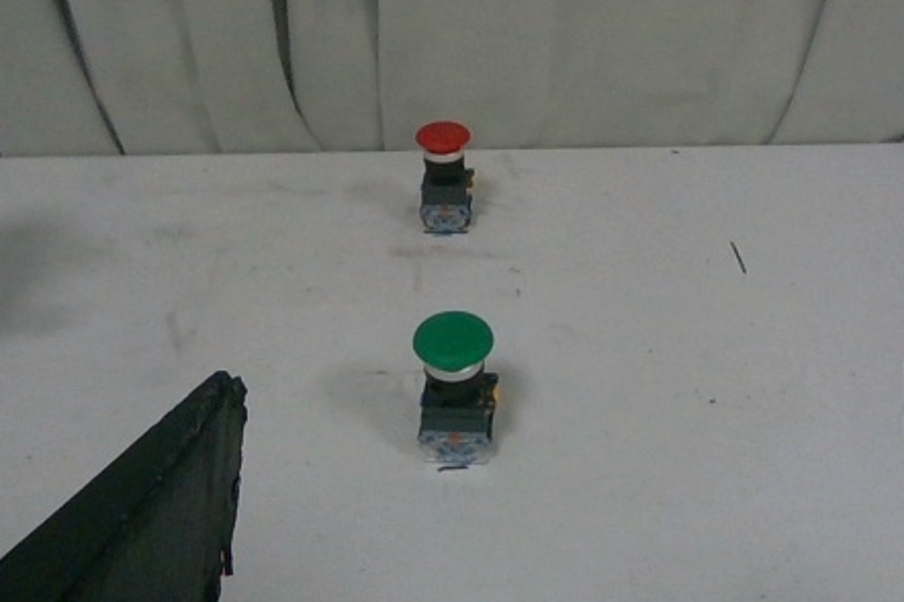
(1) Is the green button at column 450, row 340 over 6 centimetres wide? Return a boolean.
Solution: false
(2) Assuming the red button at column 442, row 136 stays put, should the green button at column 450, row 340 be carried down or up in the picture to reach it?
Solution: up
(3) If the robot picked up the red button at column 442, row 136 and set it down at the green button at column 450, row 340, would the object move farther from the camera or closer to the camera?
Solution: closer
